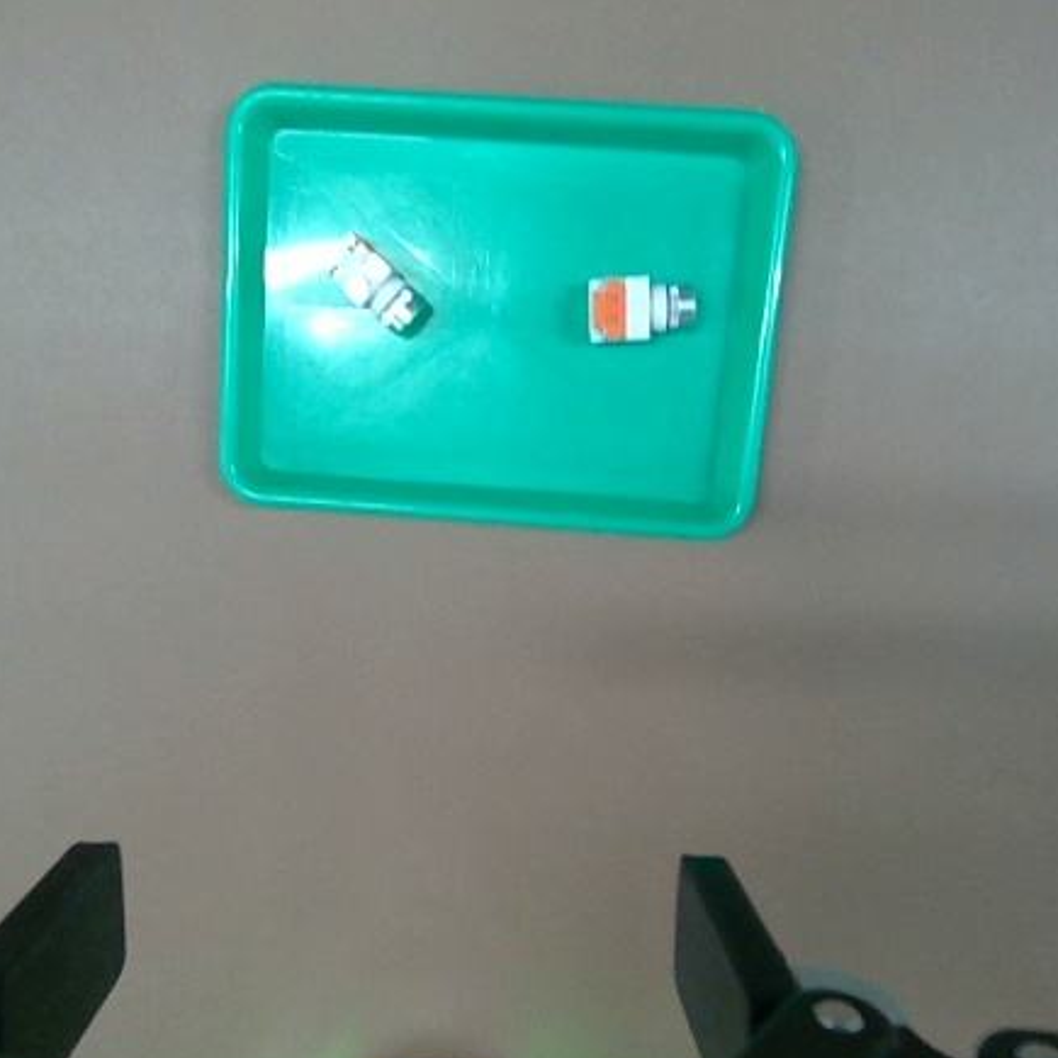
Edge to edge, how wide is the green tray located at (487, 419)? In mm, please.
around 335 mm
